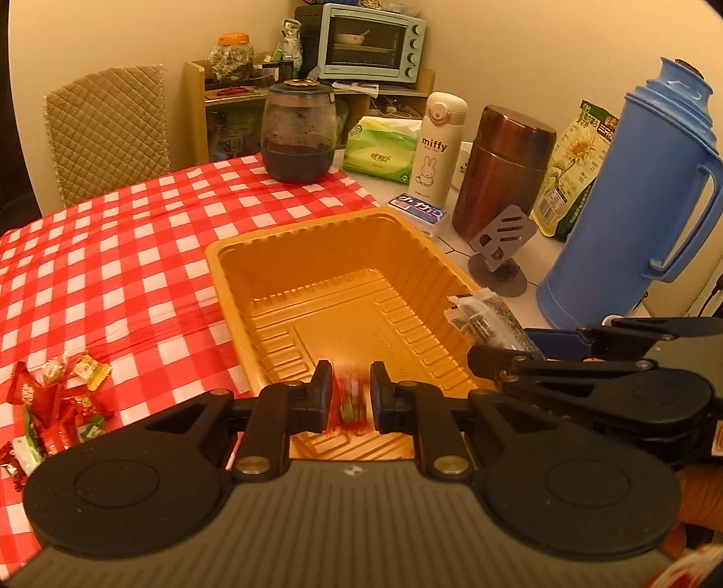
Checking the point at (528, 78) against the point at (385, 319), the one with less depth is the point at (385, 319).
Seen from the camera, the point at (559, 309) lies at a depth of thirty-five centimetres.
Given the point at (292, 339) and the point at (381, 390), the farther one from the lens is the point at (292, 339).
